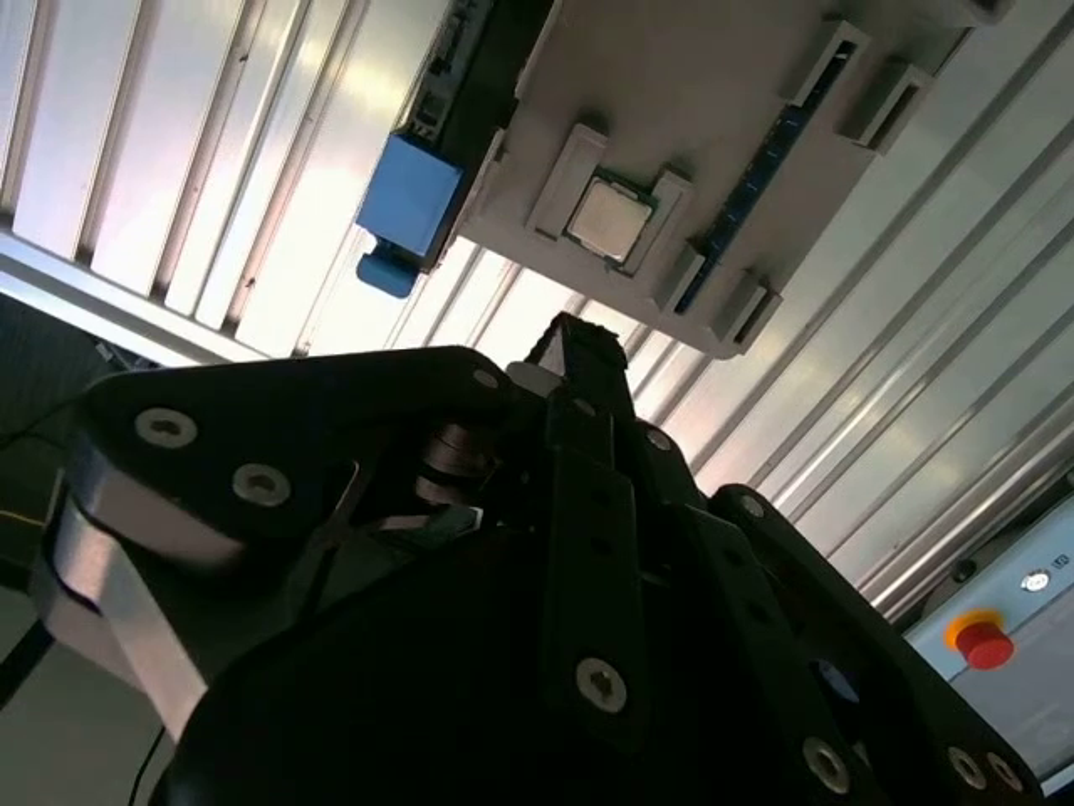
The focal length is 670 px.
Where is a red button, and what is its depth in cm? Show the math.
Pixel: (982, 642)
Endpoints: (967, 662), (999, 630)
Span in the image = √((999 − 967)² + (662 − 630)²) = 45 px
Real span ≈ 2.8 cm
Distance = focal length × real span ÷ span in the image = 670 × 2.8 ÷ 45 = 41.7 cm
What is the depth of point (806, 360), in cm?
37.8
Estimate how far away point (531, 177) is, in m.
0.320
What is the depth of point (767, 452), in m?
0.409
